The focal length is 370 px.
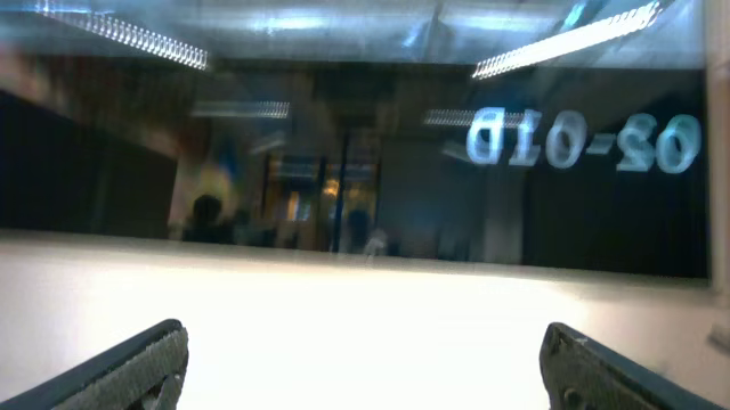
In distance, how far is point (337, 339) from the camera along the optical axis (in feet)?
2.237

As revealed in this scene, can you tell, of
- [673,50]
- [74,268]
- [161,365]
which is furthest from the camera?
[74,268]

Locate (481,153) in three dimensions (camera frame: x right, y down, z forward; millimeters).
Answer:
(223, -94, 685)

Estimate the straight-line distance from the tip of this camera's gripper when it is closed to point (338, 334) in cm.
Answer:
62.5

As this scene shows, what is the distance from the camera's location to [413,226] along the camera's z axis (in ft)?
2.251

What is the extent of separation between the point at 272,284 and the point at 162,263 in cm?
22.6

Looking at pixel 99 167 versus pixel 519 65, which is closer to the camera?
pixel 519 65

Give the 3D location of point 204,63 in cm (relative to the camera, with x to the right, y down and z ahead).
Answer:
(-31.8, -28.5, 74.5)

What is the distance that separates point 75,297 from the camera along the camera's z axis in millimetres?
729

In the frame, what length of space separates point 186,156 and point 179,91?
0.450 ft

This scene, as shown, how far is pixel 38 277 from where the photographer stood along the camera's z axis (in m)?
0.736

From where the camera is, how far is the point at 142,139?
0.753 meters

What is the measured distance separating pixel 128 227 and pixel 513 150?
766 mm

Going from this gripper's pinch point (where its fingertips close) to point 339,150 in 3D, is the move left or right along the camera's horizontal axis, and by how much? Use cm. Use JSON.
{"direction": "left", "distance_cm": 4.3}

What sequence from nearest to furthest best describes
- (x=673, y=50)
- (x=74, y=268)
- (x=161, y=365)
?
(x=161, y=365) → (x=673, y=50) → (x=74, y=268)

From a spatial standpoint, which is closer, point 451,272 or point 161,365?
point 161,365

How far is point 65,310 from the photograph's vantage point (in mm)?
727

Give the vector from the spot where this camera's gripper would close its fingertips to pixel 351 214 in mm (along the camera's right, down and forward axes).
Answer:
(-18, -14, 605)

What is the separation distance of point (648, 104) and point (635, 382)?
2.576ft

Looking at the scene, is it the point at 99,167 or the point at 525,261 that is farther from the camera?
the point at 99,167

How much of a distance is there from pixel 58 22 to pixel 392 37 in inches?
26.29

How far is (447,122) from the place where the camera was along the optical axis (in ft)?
2.282

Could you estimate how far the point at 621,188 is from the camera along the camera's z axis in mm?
652

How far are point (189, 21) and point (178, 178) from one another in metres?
0.300

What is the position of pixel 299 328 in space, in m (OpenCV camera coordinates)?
(-0.116, 0.234, 0.690)

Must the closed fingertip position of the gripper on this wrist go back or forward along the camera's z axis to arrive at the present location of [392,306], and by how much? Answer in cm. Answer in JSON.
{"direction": "forward", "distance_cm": 58.2}

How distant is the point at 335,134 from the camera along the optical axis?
0.716m
